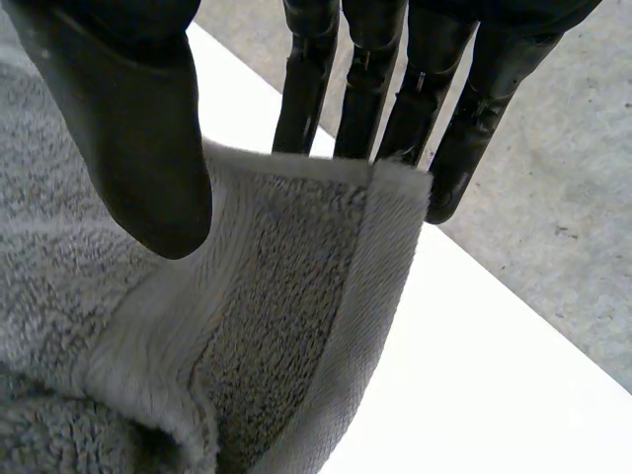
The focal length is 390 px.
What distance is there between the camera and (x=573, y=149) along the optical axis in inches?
19.45

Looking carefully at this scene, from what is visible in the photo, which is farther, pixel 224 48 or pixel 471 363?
pixel 224 48

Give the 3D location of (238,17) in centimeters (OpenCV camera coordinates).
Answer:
(-13.1, -38.4, 68.6)

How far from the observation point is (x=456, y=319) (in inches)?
17.37

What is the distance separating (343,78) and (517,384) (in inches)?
19.26

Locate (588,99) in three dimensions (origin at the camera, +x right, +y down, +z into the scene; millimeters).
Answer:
(342, -167, 478)

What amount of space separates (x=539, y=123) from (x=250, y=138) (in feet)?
1.245

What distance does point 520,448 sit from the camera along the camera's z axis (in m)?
0.368

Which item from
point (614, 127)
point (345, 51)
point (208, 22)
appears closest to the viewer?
point (614, 127)

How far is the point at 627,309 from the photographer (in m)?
0.497

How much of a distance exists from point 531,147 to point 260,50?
1.525ft

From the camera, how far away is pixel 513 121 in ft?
1.703

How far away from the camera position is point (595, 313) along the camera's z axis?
51.4cm

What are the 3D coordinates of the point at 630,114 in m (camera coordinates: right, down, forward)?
(0.381, -0.143, 0.462)

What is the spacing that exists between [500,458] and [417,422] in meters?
0.093

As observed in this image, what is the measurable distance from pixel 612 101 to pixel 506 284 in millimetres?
266

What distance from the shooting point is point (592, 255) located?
50.4 cm

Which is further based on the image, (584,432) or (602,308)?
(602,308)

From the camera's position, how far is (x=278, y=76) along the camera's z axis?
26.38 inches

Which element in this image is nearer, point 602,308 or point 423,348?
point 423,348

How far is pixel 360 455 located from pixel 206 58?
1.902 feet

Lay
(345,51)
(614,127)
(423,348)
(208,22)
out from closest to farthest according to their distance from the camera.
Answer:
(423,348) → (614,127) → (345,51) → (208,22)

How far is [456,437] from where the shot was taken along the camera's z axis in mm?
344
